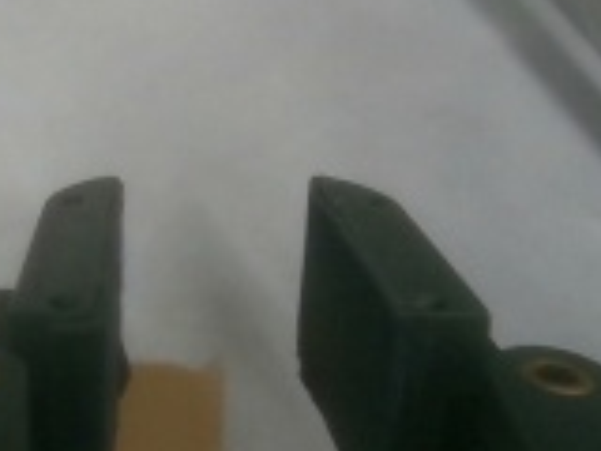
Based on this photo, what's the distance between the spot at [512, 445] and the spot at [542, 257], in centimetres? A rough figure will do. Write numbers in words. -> eight centimetres
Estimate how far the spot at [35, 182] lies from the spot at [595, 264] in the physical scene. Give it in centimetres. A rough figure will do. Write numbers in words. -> nine centimetres
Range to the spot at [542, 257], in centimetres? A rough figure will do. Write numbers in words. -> fourteen centimetres
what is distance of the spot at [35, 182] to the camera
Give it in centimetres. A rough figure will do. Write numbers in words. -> thirteen centimetres
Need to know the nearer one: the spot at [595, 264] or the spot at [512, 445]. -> the spot at [512, 445]
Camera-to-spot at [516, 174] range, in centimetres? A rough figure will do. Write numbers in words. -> fifteen centimetres
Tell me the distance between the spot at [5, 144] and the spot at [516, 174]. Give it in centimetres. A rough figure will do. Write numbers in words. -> nine centimetres
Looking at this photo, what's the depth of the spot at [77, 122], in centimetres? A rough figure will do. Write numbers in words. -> thirteen centimetres
